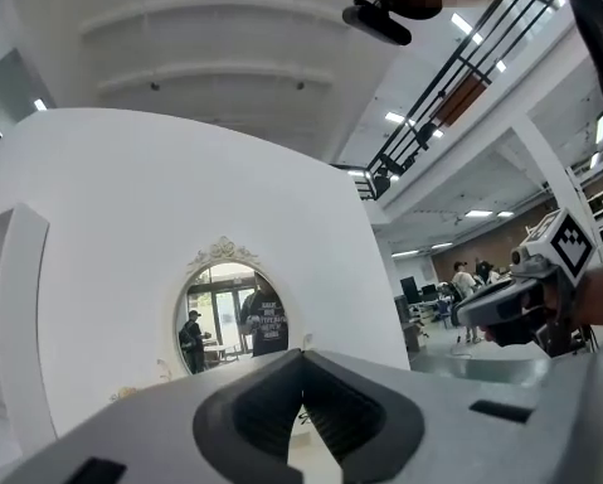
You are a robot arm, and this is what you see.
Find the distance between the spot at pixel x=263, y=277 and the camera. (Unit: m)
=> About 0.79 m
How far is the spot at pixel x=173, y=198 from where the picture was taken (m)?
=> About 0.80 m
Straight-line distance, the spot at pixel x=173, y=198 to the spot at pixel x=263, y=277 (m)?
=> About 0.58 m
